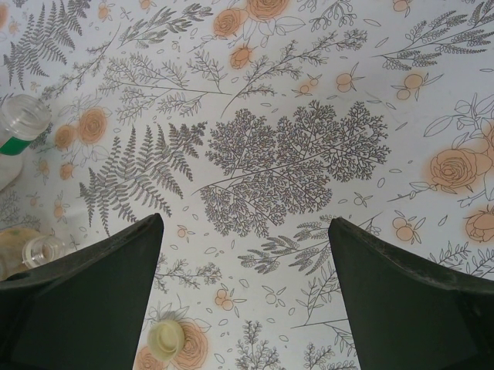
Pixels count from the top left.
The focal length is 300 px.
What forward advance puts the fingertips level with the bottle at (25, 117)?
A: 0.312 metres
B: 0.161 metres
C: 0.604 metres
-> B
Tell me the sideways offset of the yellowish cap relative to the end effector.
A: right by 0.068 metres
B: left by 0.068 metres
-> B
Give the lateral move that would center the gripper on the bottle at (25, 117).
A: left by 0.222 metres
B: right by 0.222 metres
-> A
